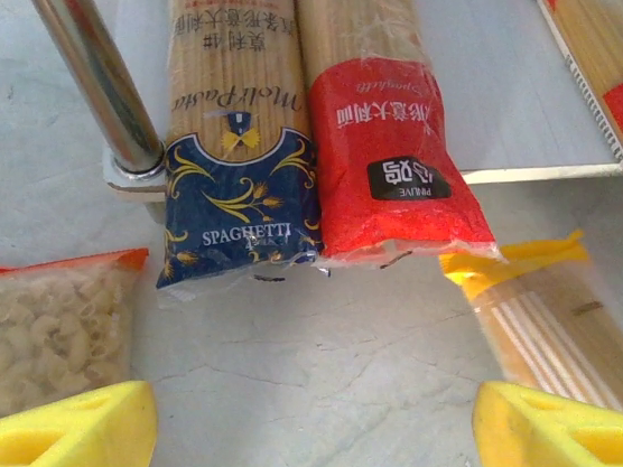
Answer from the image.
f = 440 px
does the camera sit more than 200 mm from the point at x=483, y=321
Yes.
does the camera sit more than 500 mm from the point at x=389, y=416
No.
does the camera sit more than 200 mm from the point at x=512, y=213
Yes.
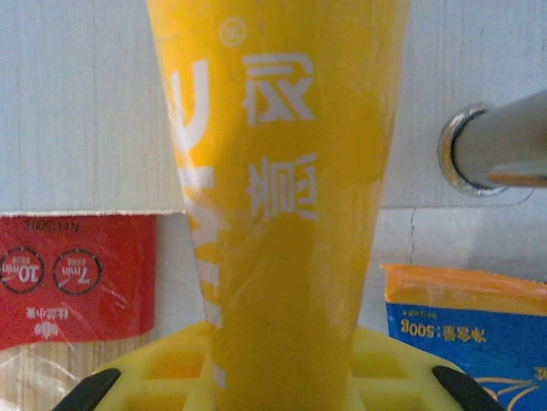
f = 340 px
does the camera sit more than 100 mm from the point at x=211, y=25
No.
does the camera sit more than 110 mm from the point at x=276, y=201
No.
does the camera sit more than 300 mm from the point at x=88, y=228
No.
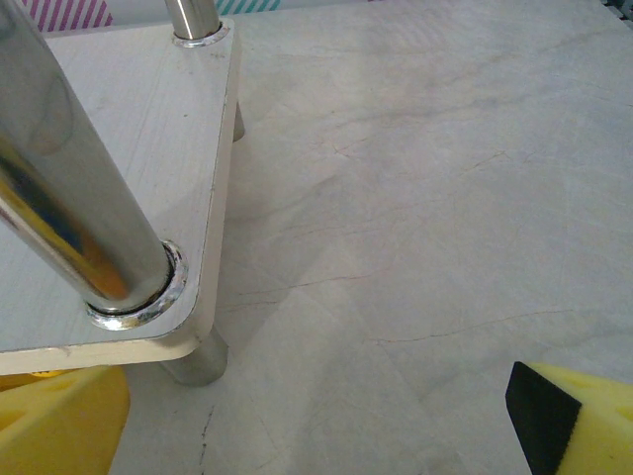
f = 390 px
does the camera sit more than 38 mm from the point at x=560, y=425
Yes.
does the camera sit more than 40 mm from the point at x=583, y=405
Yes.
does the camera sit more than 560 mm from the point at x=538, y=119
No.
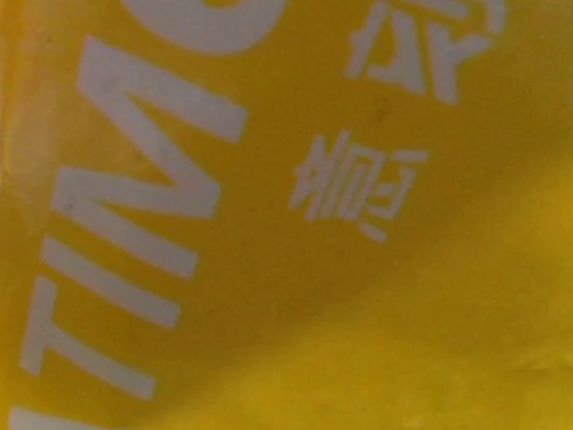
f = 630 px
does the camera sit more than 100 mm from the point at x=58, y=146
No.
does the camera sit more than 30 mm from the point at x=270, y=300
Yes.
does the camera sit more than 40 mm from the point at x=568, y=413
Yes.
